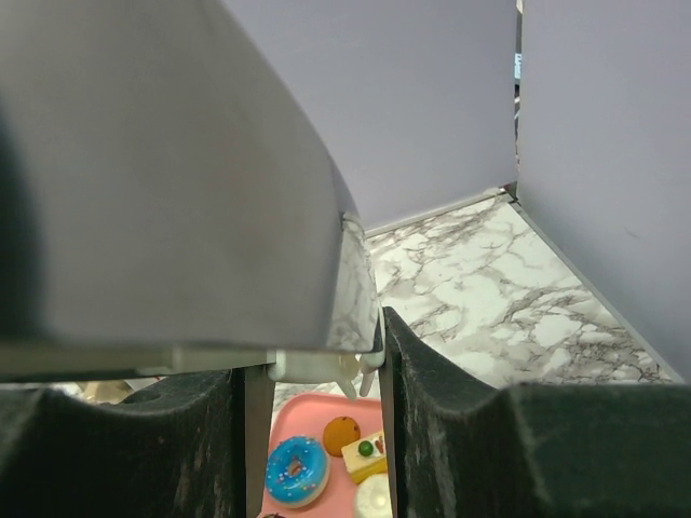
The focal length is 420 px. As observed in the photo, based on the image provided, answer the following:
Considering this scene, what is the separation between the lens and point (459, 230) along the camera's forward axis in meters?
0.672

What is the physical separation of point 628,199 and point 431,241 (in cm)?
27.2

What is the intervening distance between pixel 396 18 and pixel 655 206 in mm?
376

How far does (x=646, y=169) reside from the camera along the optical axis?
0.434 metres

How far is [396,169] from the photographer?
67.6cm

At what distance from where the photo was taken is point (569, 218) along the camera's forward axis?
0.604 meters

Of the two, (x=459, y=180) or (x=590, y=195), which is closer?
(x=590, y=195)

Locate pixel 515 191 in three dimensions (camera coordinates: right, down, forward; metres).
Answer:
(0.295, -0.125, 0.746)

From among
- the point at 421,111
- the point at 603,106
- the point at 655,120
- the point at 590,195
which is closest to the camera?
the point at 655,120

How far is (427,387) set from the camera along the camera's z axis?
7.8 centimetres

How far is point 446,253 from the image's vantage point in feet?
2.105

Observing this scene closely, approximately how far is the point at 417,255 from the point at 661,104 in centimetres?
34.9

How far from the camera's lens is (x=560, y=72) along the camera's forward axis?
1.709 feet

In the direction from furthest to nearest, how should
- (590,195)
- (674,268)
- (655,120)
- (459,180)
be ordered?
1. (459,180)
2. (590,195)
3. (674,268)
4. (655,120)

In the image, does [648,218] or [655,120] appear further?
[648,218]

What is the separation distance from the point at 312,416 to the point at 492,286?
29.1 centimetres

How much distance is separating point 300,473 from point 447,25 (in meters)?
0.570

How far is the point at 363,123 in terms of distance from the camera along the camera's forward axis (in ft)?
2.020

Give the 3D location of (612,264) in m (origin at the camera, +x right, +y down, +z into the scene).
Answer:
(0.338, 0.004, 0.537)

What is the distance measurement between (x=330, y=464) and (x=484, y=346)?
0.734 ft

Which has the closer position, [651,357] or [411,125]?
[651,357]

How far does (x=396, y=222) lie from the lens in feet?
2.369

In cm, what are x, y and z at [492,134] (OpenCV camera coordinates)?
(23.1, -20.5, 67.5)
